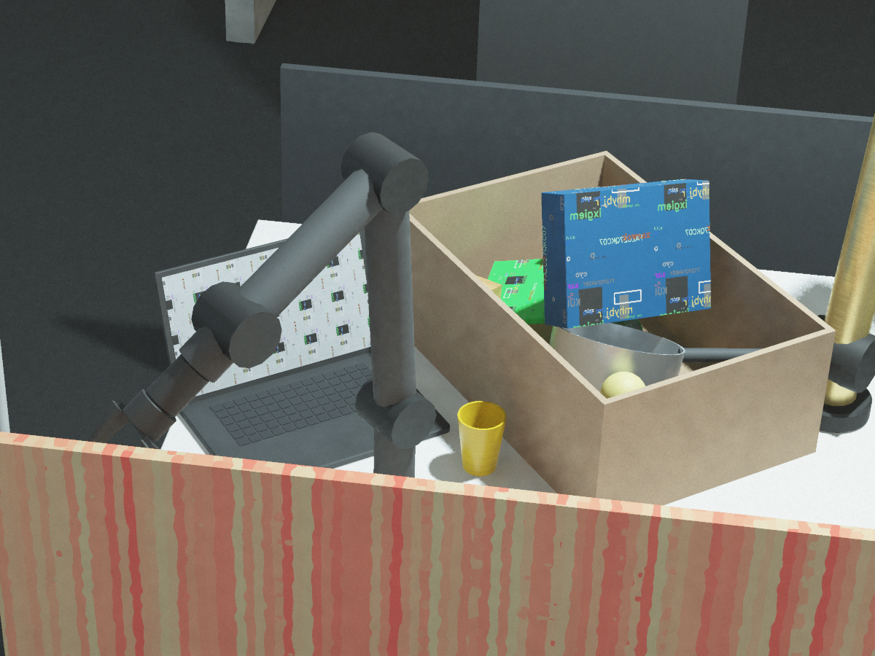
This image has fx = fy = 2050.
Operator: Report the depth value at the box at column 625, row 252. Use m.
Robot: 3.04 meters
Operator: Which has the larger distance to the camera, pixel column 539, row 512 or pixel column 531, row 245?
Robot: pixel column 531, row 245
Operator: If you measured straight from the cup at column 480, row 436 to the box at column 625, row 252 with a ruler, what would you get (m)?
Robot: 0.35 meters
Operator: How far is pixel column 484, row 643 from where the picture was taken (m)?
Robot: 2.29 meters
